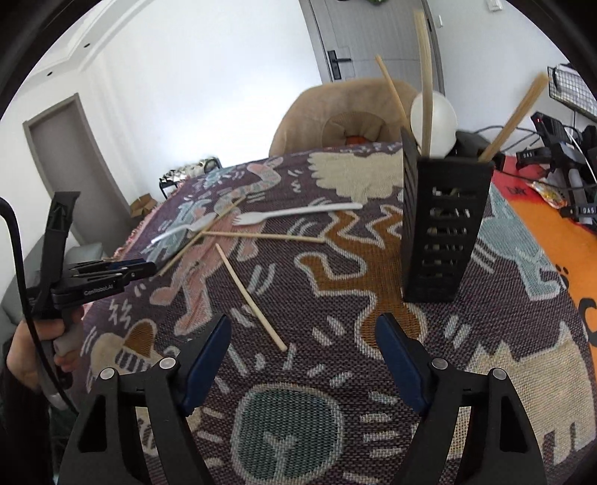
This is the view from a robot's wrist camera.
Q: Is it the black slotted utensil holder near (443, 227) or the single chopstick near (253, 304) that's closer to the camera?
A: the black slotted utensil holder
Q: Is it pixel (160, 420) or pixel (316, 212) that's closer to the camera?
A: pixel (160, 420)
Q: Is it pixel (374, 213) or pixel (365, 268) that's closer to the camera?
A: pixel (365, 268)
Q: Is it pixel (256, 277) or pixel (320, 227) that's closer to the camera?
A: pixel (256, 277)
